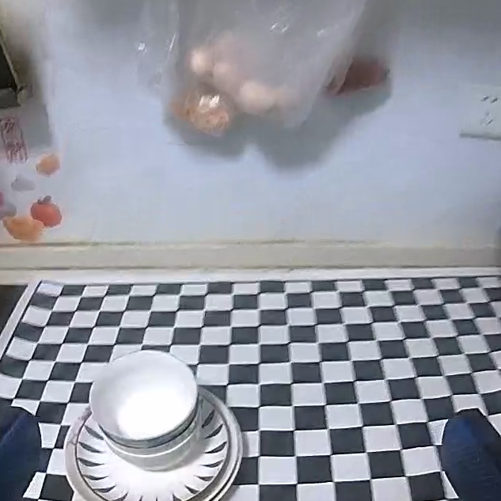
the white bowl at (144, 400) width estimate (mm): 113
camera range to the leaf-patterned plate (mm): 507
depth to the white bowl at (144, 400) (mm): 499
